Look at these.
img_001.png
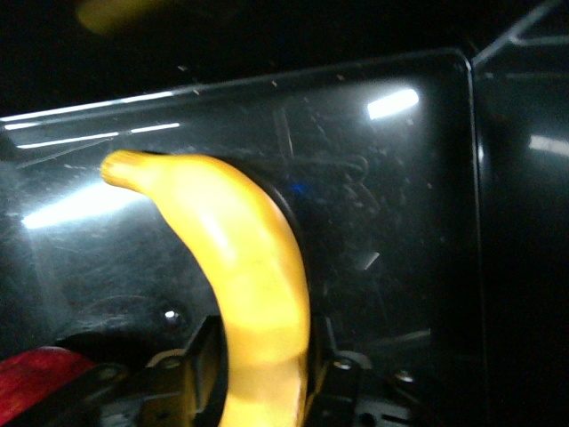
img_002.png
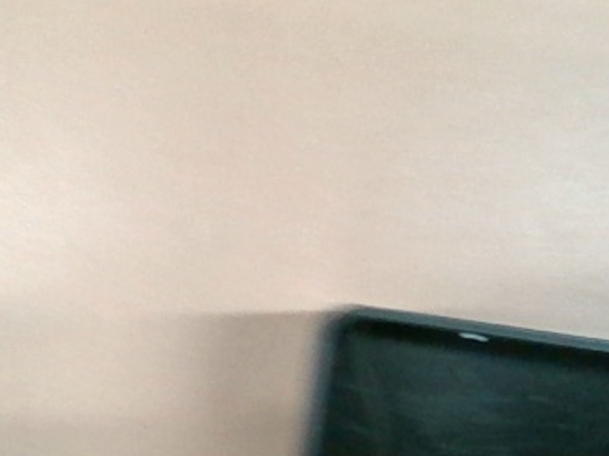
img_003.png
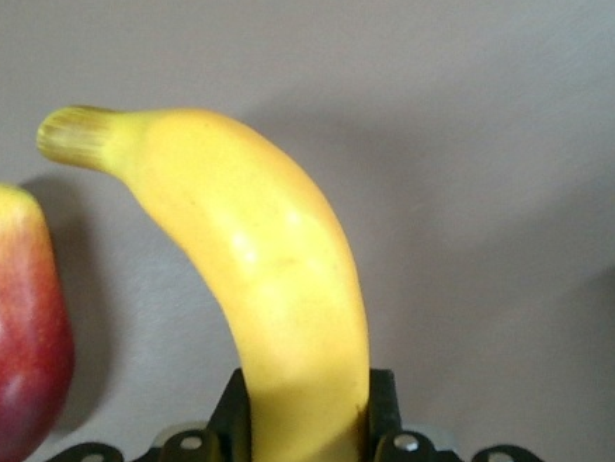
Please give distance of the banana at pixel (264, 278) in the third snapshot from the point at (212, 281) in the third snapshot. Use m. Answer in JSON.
{"answer_m": 0.016}
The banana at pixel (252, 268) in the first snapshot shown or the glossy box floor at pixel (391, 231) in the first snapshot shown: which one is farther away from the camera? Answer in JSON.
{"answer": "glossy box floor"}
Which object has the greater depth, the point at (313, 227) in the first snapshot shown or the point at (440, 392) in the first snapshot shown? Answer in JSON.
{"answer": "point at (313, 227) in the first snapshot shown"}
